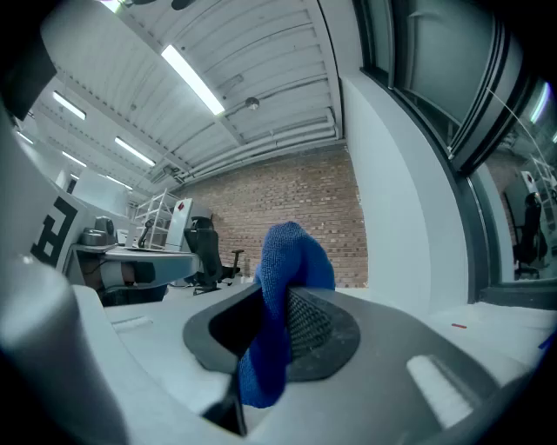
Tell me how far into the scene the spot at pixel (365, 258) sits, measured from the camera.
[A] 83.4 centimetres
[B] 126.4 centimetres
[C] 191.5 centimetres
B
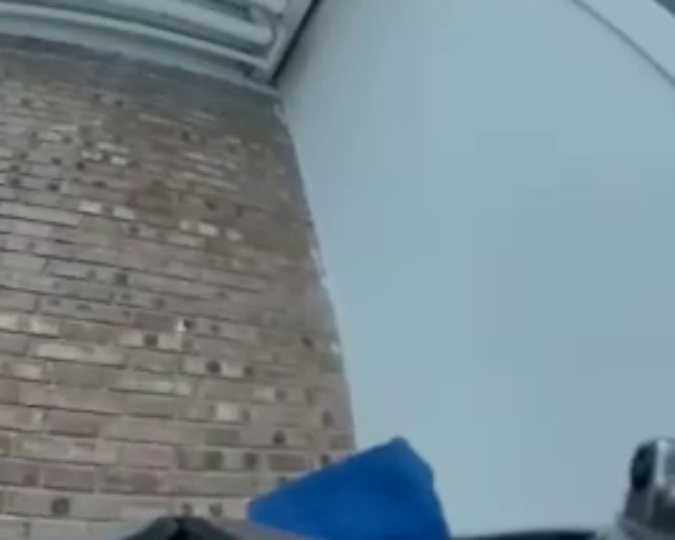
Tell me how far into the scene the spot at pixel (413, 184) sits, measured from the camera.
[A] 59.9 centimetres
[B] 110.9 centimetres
B
